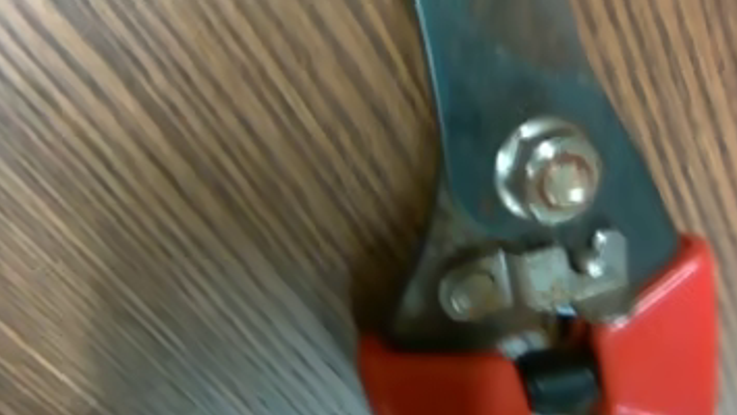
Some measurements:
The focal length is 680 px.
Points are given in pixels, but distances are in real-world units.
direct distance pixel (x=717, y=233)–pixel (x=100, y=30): 4 inches
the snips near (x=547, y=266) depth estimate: 4 inches
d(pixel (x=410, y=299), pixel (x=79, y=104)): 2 inches
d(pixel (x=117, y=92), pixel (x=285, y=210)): 1 inch
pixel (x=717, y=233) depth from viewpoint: 4 inches
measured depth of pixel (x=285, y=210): 3 inches
